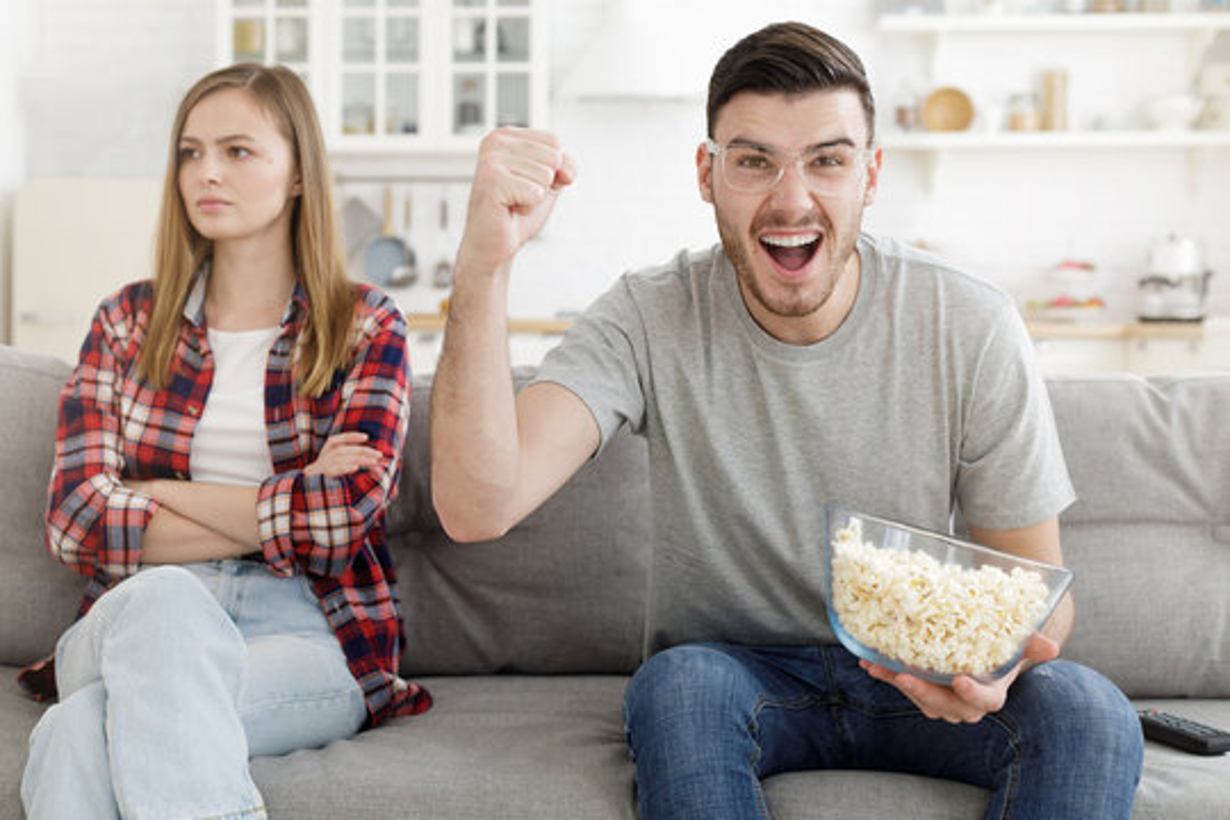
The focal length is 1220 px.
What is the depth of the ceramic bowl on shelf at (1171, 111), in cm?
487.1
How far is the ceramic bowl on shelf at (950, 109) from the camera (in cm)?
505.9
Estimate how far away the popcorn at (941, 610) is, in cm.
116.9
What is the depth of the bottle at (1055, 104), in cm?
495.7
